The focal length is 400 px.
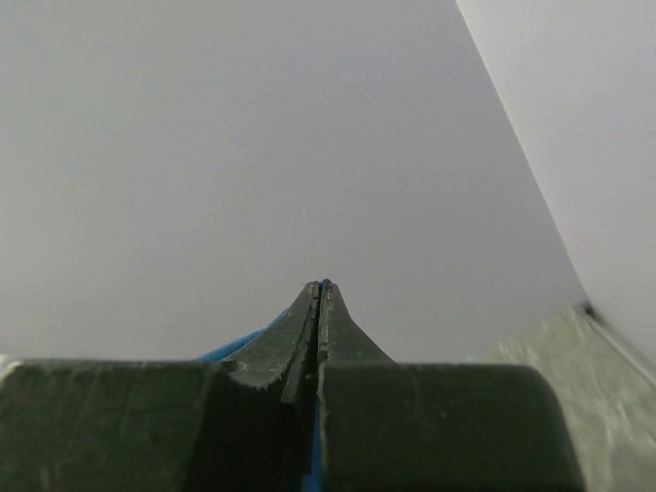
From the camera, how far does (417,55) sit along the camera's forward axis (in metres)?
0.611

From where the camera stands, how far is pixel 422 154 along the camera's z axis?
68.6 cm

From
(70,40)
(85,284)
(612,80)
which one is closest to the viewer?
(612,80)

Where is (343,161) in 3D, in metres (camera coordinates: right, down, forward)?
(0.013, -0.139, 0.682)

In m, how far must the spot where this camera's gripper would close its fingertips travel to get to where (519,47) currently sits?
0.506

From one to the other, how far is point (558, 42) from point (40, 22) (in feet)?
2.234

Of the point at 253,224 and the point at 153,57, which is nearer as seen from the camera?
the point at 153,57

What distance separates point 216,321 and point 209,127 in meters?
0.384

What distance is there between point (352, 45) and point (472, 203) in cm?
34.1

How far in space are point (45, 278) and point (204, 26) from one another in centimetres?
55.6

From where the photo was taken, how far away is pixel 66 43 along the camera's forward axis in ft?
1.905

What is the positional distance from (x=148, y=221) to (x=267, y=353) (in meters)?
0.710

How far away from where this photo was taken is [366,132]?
66.1cm

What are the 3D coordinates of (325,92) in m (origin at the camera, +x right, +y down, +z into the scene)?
(-0.017, -0.237, 0.630)

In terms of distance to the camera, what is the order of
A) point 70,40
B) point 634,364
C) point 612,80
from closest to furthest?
1. point 612,80
2. point 70,40
3. point 634,364

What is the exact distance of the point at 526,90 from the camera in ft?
1.817

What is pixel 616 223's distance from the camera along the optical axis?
0.530 metres

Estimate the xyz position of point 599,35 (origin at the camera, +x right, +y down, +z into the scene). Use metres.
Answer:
(0.241, -0.191, 0.365)

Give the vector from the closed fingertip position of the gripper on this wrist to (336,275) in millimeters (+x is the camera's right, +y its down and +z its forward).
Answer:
(6, 42, 634)

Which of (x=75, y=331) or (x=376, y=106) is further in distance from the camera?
(x=75, y=331)

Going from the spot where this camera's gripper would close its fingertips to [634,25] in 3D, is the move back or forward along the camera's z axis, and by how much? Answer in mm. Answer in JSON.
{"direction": "forward", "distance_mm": 173}

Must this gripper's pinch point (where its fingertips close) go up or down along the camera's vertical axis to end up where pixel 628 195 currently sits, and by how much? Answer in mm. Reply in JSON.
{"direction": "up", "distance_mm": 75}

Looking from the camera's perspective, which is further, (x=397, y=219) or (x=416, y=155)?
(x=397, y=219)

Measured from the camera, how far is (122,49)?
0.588 meters

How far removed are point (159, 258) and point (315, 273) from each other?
0.957 ft

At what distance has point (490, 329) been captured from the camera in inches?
33.46

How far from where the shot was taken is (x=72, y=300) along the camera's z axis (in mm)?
782
